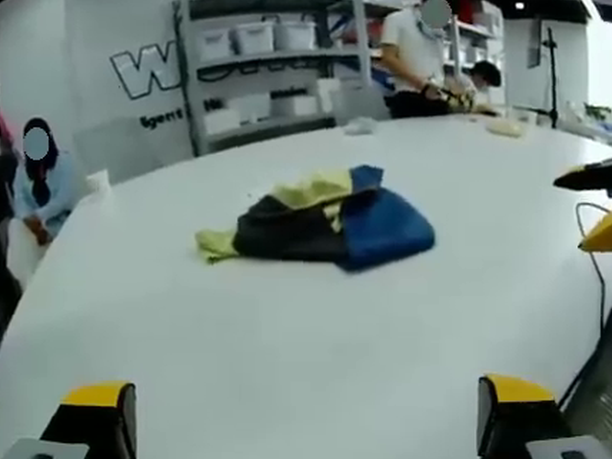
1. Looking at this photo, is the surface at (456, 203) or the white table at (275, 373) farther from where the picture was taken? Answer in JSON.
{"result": "surface at (456, 203)"}
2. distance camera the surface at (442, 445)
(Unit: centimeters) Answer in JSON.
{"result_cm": 14.5}
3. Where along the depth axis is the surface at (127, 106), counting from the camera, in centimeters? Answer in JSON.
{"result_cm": 214.6}
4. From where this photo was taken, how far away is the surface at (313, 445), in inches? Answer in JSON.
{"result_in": 6.4}
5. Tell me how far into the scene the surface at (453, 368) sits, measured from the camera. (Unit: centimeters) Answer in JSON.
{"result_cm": 19.9}
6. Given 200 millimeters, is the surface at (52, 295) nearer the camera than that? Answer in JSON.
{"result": false}
